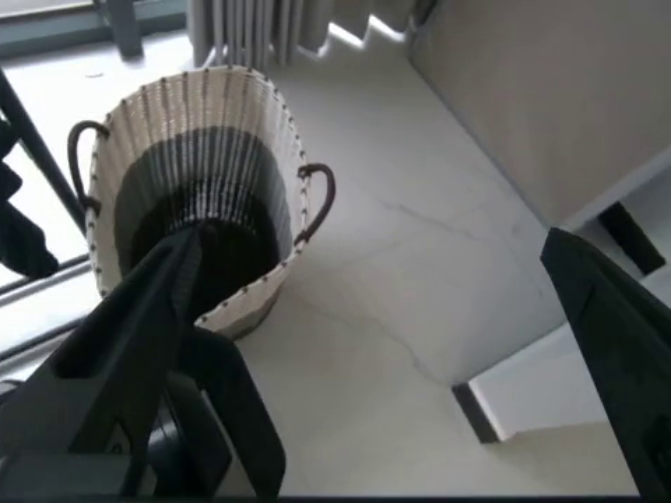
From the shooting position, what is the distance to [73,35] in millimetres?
1406

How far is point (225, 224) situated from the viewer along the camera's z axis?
1.131 meters

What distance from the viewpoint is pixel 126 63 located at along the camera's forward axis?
1.456 m

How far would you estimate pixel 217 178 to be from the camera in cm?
105.1

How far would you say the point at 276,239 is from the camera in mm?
1047

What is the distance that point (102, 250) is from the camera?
0.664 meters

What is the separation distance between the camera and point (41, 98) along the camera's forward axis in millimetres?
1332

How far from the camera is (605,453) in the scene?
1.222 m

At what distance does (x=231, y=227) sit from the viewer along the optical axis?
3.717 ft
